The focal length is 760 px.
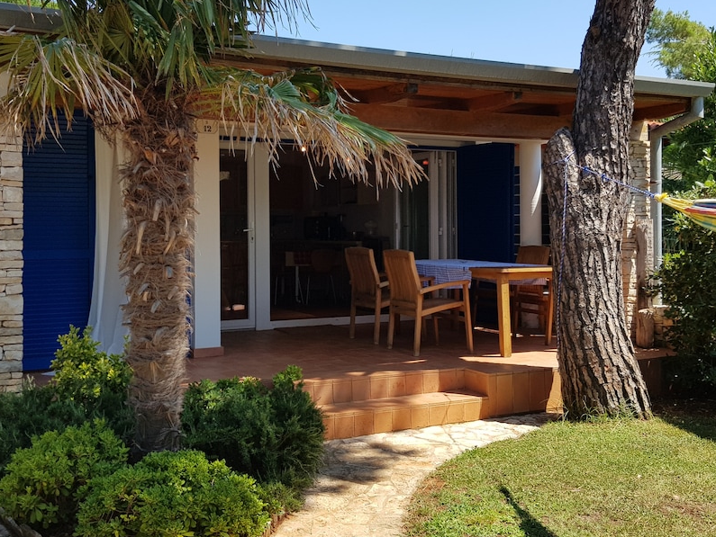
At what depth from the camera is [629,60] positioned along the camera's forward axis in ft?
19.4

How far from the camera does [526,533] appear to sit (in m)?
3.76

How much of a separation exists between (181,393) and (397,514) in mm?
1378

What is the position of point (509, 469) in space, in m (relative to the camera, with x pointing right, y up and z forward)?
(0.93, -1.24, 4.74)

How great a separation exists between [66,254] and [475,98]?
4.16 meters

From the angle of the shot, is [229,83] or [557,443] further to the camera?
[557,443]

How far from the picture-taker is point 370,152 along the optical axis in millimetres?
4195

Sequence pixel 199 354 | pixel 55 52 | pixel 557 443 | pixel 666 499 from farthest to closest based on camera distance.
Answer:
pixel 199 354 → pixel 557 443 → pixel 666 499 → pixel 55 52

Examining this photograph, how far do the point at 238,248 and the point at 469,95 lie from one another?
3.15m

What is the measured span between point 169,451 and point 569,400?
11.2 ft

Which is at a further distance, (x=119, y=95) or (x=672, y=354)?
(x=672, y=354)

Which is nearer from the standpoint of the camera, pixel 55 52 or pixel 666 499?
pixel 55 52

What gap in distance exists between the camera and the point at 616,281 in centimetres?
596

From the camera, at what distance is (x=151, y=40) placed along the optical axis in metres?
3.73

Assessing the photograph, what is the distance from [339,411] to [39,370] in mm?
2627

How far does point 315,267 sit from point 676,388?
494 centimetres

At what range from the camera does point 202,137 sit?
274 inches

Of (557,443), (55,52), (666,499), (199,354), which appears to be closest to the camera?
(55,52)

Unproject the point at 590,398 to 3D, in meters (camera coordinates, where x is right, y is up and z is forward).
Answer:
(1.78, -1.00, 5.90)

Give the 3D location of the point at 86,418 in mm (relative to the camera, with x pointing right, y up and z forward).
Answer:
(-1616, -892, 4450)

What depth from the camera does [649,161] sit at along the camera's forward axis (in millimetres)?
8453

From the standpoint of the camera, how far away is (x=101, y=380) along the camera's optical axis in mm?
5029

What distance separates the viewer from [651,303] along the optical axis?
7932 mm
